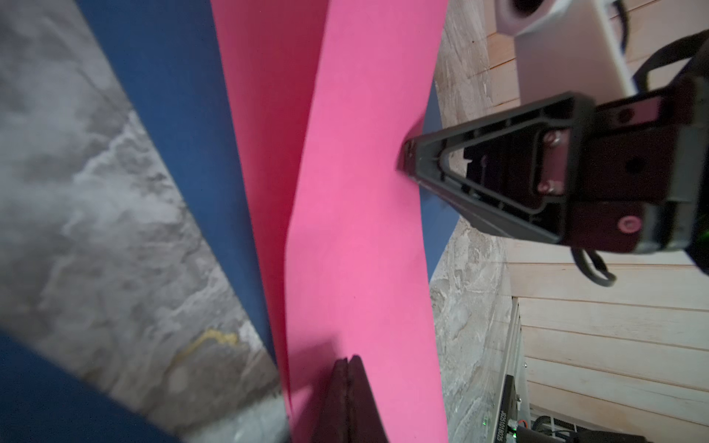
Check whether the distance from the camera to the point at <366, 298> exceeds 50 mm.
[A] No
[B] Yes
B
Distance from camera to the point at <521, 113> minus distance to the point at <314, 249>: what is it?
[A] 11 mm
[B] 24 mm
B
Which is nearer to us in this shot, the point at <225, 304> or the point at <615, 270>?
[A] the point at <615, 270>
[B] the point at <225, 304>
B
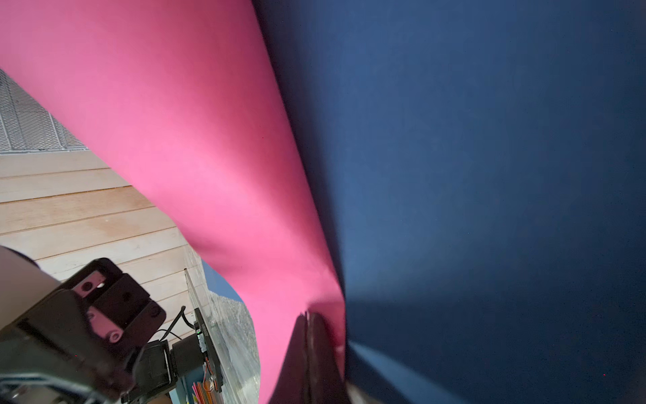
Check whether the distance from the camera to the point at <335, 344> exceeds 50 mm.
[A] Yes
[B] No
A
Which is nearer to us in this shot, the point at <153, 329> or the point at <322, 370>?
[A] the point at <322, 370>
[B] the point at <153, 329>
A
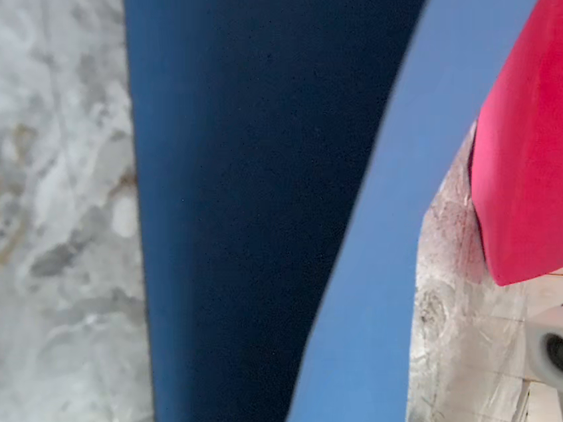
Check whether the distance from the camera to the point at <486, 147> exceeds 500 mm.
[A] Yes
[B] No
B
Which is nearer to us in this shot, the point at <549, 355> or the point at <506, 224>?
[A] the point at <506, 224>
[B] the point at <549, 355>
B
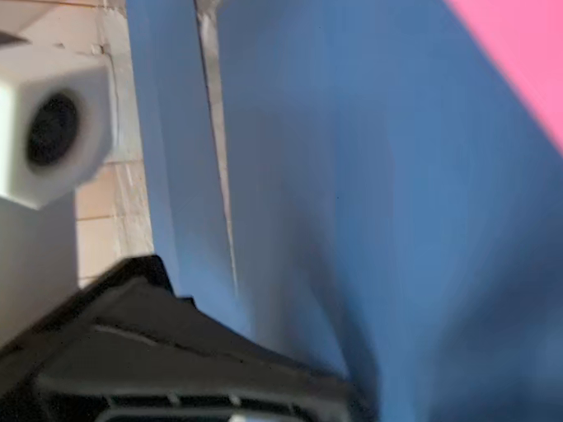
Check whether the distance from the camera to the point at <21, 301> exceeds 84 mm.
[A] Yes
[B] No
A
Which is nearer to us in this shot, the point at <478, 158> or the point at <410, 174>?
[A] the point at <410, 174>
[B] the point at <478, 158>
B
